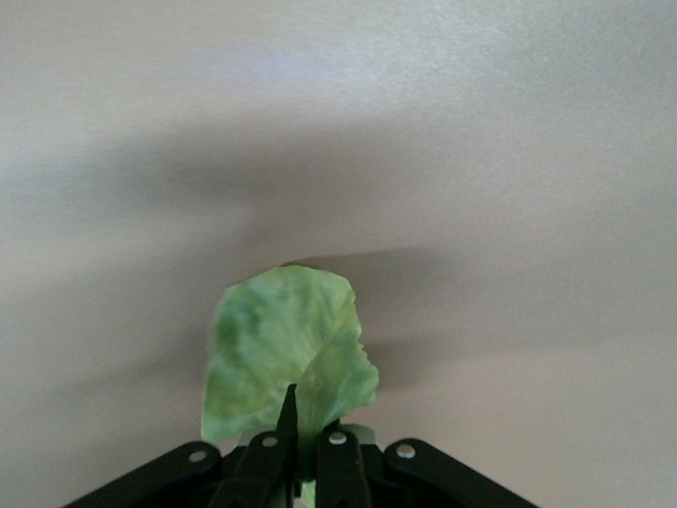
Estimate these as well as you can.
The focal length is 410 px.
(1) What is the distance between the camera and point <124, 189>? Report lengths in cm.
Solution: 16.5 cm
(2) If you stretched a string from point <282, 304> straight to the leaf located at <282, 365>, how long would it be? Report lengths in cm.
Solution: 2.5 cm
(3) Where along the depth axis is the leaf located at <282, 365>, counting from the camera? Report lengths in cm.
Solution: 16.7 cm
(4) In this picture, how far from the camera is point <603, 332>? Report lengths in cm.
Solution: 18.8 cm
